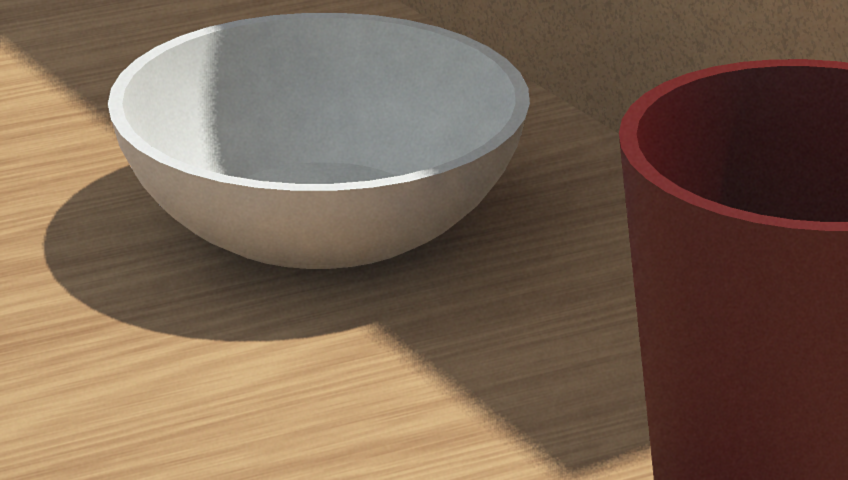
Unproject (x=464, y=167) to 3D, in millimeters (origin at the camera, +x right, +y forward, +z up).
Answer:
(8, 576, 15)

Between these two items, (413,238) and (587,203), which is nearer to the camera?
(413,238)

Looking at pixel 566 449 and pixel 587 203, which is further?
pixel 587 203

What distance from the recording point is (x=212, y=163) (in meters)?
0.629

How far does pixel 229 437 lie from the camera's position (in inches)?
21.32

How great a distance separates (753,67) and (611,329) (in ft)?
0.304

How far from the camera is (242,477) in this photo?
52.9cm

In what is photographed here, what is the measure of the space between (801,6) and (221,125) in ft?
0.439

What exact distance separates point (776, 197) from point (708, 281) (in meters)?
0.055

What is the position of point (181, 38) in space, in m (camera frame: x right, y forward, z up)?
(-0.054, 0.631, 0.045)

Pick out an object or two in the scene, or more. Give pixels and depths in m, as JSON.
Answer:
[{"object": "bowl", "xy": [319, 131], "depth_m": 0.641}]

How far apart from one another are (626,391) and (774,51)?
91 mm

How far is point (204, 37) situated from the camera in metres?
0.633

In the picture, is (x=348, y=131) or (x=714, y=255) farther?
(x=348, y=131)

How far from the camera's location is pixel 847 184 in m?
0.509

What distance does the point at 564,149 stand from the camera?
0.653 m

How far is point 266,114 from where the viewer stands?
641 millimetres

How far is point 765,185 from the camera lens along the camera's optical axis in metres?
0.511
